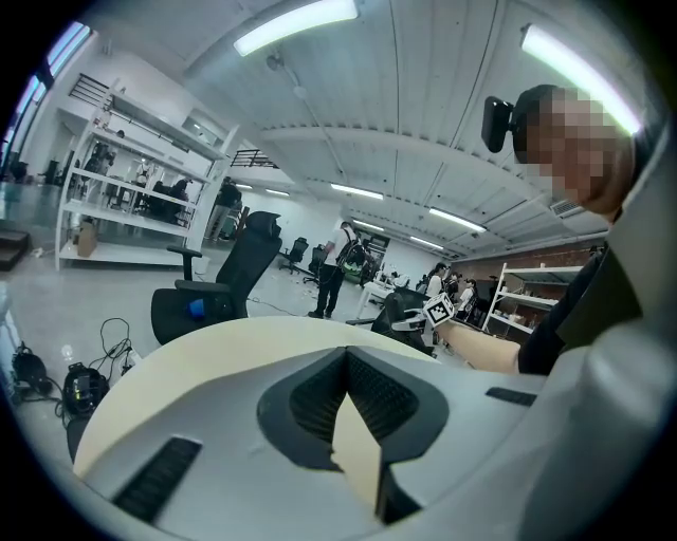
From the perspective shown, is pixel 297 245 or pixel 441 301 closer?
pixel 441 301

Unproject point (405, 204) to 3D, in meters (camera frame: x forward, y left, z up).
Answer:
(3.789, -1.657, 1.645)

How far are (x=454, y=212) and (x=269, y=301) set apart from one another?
13.963ft

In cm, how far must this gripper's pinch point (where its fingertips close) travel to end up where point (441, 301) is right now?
37.5

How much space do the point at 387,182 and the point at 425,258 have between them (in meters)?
2.545

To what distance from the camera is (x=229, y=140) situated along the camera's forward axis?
2.029 m

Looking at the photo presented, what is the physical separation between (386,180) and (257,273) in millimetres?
3290

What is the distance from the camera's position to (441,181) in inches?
92.26

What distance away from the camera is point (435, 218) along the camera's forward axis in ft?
12.385

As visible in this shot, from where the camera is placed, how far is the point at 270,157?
306.3cm

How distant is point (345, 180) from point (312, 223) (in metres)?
1.598

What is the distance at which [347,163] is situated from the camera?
2.981 meters

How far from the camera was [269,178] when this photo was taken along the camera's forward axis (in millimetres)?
4433

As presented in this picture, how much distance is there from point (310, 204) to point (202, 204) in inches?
118.69

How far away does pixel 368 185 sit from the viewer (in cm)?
365.7

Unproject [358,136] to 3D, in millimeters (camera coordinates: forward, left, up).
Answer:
(1956, -249, 1937)

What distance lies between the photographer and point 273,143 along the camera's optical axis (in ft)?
9.327

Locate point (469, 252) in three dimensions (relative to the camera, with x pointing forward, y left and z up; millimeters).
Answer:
(4231, -4015, 512)

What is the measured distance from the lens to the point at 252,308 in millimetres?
2008

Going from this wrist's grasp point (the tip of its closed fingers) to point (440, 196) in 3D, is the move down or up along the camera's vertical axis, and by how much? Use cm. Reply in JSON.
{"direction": "up", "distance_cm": 153.0}

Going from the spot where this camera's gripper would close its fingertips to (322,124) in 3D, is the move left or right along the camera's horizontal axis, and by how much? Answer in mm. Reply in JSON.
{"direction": "left", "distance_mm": 304}

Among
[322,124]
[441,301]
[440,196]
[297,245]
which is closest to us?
[441,301]

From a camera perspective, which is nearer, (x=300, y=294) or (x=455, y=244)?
(x=300, y=294)

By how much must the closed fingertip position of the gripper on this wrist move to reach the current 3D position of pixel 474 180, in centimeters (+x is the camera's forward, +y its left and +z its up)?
(177.2, -207.5, 143.6)

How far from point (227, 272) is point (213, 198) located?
2.159 m

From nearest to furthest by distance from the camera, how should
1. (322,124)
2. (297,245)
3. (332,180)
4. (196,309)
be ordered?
(196,309), (322,124), (332,180), (297,245)
